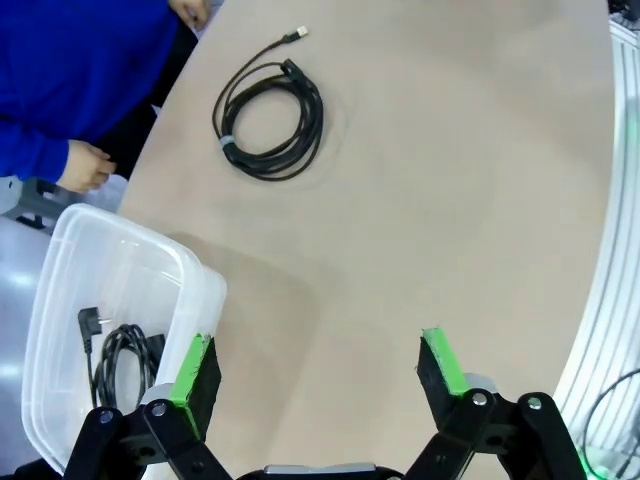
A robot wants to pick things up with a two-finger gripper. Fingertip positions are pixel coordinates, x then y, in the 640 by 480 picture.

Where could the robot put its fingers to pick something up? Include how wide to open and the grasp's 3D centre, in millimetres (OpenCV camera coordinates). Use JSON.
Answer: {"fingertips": [[292, 110], [327, 90]], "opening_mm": 49, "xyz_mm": [-10, -178, 413]}

